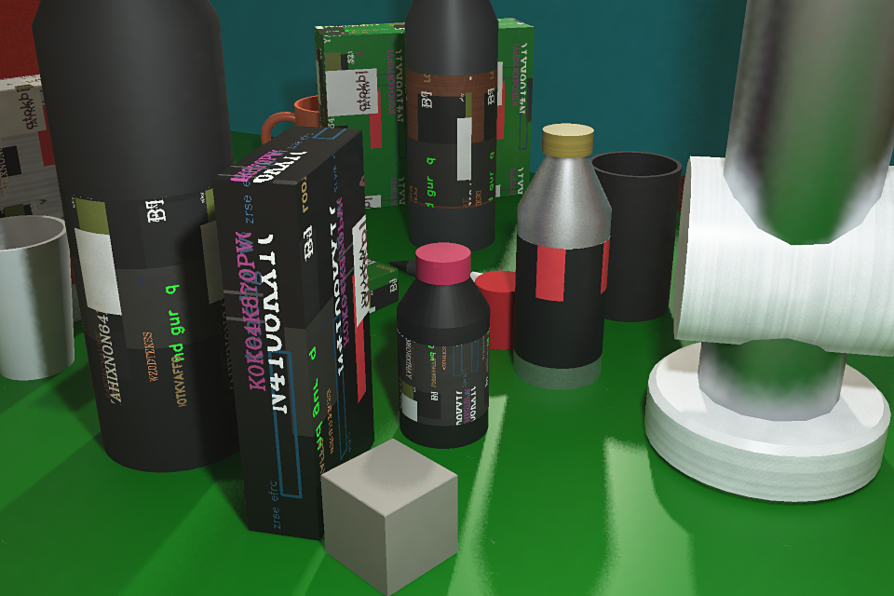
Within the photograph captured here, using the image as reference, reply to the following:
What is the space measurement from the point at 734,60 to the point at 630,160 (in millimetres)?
497

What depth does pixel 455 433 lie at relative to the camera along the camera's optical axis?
0.549 meters

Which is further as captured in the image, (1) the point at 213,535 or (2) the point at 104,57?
(1) the point at 213,535

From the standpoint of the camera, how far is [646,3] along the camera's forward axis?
3.812 feet

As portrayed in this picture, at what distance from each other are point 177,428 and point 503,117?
520 millimetres

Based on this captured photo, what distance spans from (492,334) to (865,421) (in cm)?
24.4

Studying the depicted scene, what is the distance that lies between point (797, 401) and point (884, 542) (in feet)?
0.258

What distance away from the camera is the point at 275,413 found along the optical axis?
1.483ft

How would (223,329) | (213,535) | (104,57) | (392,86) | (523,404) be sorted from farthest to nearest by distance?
(392,86) > (523,404) > (223,329) > (213,535) > (104,57)

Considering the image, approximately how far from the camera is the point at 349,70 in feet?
2.892

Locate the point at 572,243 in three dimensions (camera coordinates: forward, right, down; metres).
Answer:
(0.574, 0.074, -0.032)

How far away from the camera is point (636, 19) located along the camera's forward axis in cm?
117.4

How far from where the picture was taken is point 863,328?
1.555 ft

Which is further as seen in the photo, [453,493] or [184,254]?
[184,254]

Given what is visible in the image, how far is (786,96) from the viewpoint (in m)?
0.427

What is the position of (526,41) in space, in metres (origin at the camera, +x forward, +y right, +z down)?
(0.914, 0.074, -0.240)

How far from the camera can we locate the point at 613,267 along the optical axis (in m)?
0.691
